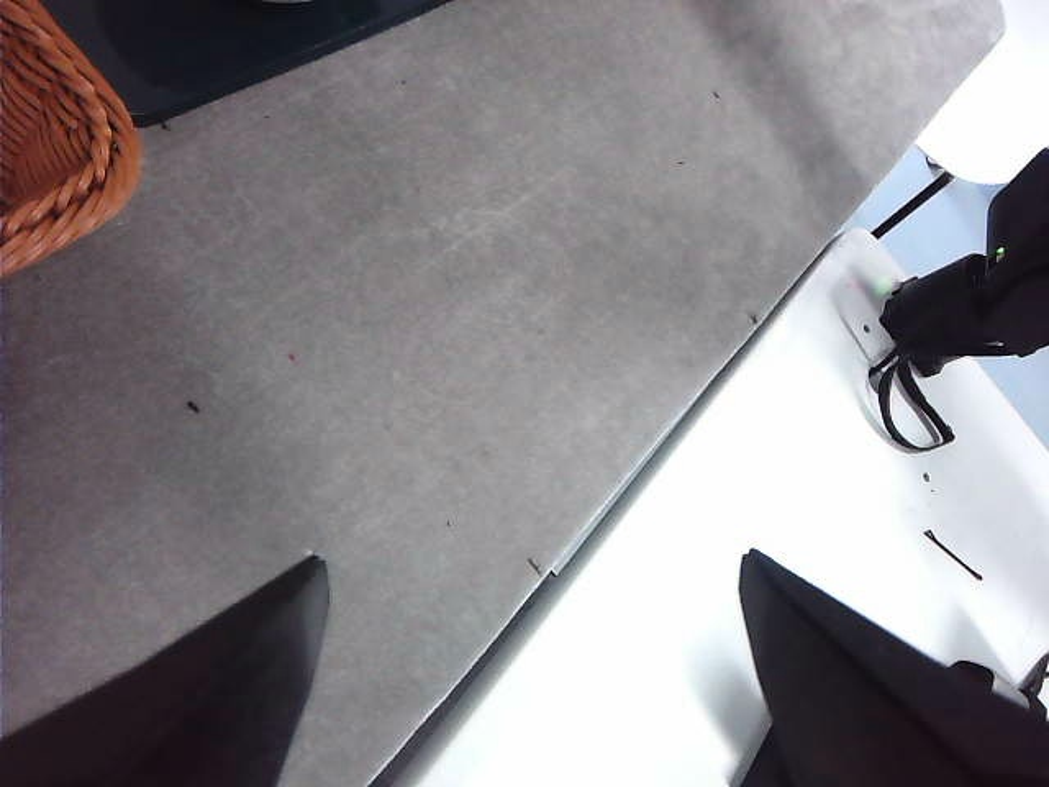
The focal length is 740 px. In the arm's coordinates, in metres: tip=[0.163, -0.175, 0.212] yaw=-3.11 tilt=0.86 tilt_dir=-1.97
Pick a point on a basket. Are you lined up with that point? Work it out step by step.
Basket: at (71, 154)
Spot straight below the gripper: (321, 652)
Error right in the image ≈ -0.107 m
Error up in the image ≈ 0.146 m
Image right, in the arm's axes = (cos(yaw), sin(yaw)) = (cos(-3.11), sin(-3.11)) = (-1.000, -0.032)
Image up, in the arm's axes = (-sin(yaw), cos(yaw)) = (0.032, -1.000)
Move = error right · image right + error up · image up = -0.107 · (-1.000, -0.032) + 0.146 · (0.032, -1.000) = (0.112, -0.143) m
Goal = tip + move = (0.163, -0.175) + (0.112, -0.143) = (0.275, -0.318) m
Distance to move = √(0.112² + (-0.143)²) = 0.182 m
Lined up (within 0.02 m)? 0.182 ≥ 0.02, so no
